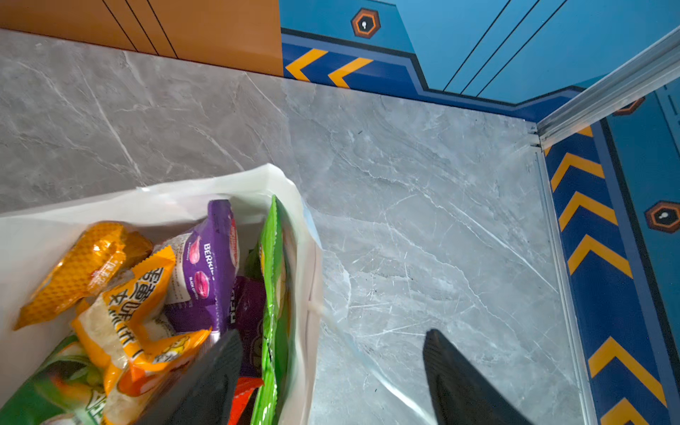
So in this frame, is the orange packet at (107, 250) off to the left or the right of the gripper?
left
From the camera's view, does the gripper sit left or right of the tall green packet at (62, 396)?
right
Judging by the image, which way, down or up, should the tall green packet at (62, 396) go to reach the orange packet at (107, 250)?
up
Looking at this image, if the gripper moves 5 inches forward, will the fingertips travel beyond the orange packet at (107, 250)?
yes
